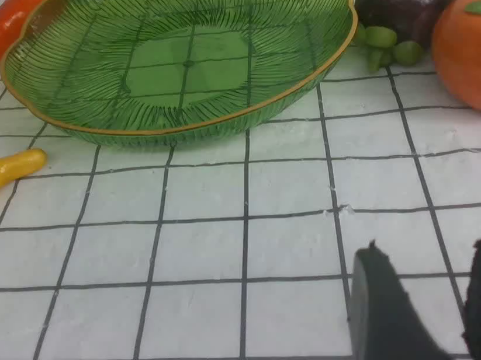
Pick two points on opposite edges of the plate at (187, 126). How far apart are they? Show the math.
Real size ≈ 23.6 cm
Edges: (2, 78), (356, 14)
Size in the image = sqrt((356 - 2)^2 + (78 - 14)^2) = 360 px
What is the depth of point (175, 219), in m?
0.29
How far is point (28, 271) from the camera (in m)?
0.28
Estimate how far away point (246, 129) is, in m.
0.34
